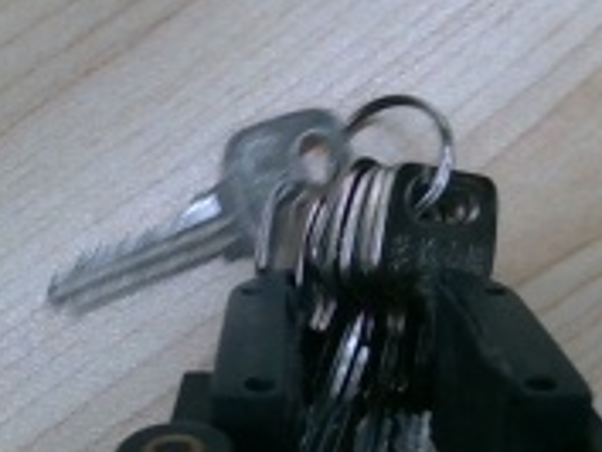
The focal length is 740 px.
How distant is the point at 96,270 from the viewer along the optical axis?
0.116m

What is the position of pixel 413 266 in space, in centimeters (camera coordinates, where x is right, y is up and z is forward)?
(1.4, -0.5, 9.4)

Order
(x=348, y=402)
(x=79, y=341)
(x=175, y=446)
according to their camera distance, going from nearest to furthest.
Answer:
1. (x=175, y=446)
2. (x=348, y=402)
3. (x=79, y=341)

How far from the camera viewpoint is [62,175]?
0.118 m

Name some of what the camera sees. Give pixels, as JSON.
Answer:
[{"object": "ring", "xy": [403, 141]}]

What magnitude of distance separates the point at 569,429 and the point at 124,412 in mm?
69

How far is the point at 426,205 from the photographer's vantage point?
0.312 ft

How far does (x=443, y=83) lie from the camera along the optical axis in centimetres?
12.0

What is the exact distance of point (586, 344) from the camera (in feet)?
0.378

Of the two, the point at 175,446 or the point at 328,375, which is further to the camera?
the point at 328,375

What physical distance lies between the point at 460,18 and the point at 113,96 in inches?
2.24

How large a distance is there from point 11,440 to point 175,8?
73 mm

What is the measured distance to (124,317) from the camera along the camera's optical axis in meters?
0.115

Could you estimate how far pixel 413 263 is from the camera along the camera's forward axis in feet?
0.310

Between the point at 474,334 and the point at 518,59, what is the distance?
0.191 ft

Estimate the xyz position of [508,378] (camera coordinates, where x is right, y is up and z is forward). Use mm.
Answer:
(20, -15, 72)

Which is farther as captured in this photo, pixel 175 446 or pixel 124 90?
pixel 124 90

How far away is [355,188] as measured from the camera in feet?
0.315
